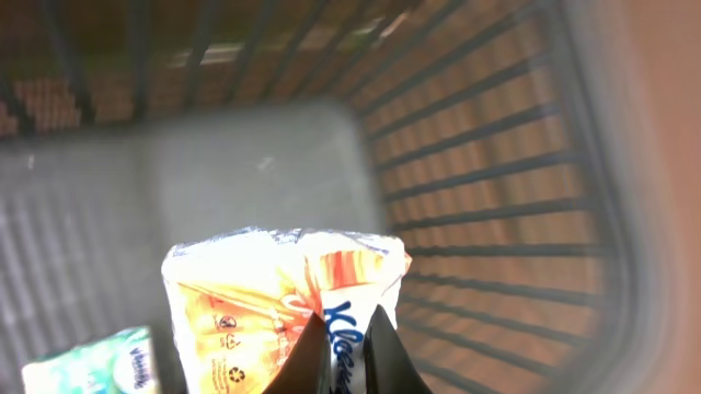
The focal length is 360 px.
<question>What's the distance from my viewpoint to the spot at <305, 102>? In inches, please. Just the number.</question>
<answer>15.4</answer>
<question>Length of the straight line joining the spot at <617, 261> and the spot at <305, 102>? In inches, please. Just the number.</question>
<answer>12.4</answer>
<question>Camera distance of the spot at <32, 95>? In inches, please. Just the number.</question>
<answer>9.0</answer>
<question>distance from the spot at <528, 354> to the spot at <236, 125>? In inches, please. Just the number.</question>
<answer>12.6</answer>
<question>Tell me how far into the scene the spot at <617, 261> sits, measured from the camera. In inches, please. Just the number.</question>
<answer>9.3</answer>
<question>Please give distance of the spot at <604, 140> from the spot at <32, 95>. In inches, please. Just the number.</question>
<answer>14.7</answer>
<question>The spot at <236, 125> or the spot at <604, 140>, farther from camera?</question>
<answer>spot at <236, 125></answer>
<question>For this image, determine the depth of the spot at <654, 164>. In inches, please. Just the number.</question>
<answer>8.8</answer>
